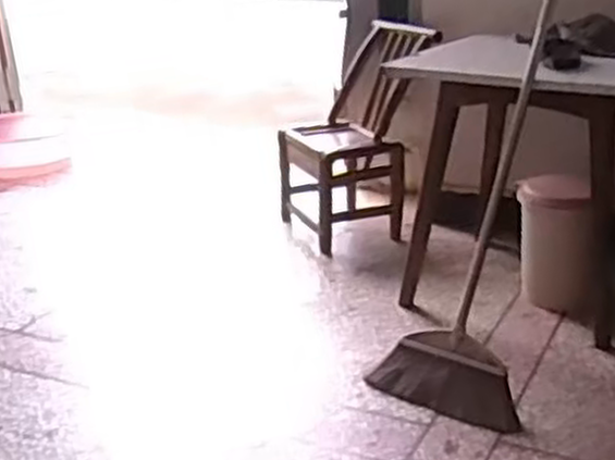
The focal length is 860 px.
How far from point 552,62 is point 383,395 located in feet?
2.758

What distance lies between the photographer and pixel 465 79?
2.023 metres

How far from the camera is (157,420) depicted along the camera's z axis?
5.866 ft

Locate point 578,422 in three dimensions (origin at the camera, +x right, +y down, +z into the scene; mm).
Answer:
(535, 381, 1655)

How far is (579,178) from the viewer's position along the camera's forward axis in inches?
77.91

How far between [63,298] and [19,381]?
0.647 meters

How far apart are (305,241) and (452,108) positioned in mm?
815

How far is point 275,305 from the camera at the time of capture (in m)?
2.401

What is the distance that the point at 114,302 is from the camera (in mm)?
2561

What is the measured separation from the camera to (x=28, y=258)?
2777 mm

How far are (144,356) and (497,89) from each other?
1.083 m

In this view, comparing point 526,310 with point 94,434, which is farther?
point 526,310

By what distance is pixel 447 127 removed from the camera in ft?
6.900

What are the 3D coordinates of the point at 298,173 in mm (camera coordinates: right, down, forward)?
(-27, -189, 2924)

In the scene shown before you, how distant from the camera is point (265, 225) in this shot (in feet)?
9.737

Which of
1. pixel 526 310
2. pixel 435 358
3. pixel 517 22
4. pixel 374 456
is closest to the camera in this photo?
pixel 374 456

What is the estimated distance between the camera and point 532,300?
2215mm

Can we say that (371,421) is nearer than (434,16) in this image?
Yes

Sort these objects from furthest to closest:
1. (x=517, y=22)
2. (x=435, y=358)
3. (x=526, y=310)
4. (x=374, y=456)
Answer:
(x=517, y=22)
(x=526, y=310)
(x=435, y=358)
(x=374, y=456)

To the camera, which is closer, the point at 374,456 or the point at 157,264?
the point at 374,456

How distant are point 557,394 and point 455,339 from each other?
0.245 metres

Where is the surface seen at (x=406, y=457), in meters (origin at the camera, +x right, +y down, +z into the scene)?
(0.185, 0.426, 1.589)

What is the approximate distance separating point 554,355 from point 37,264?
64.05 inches
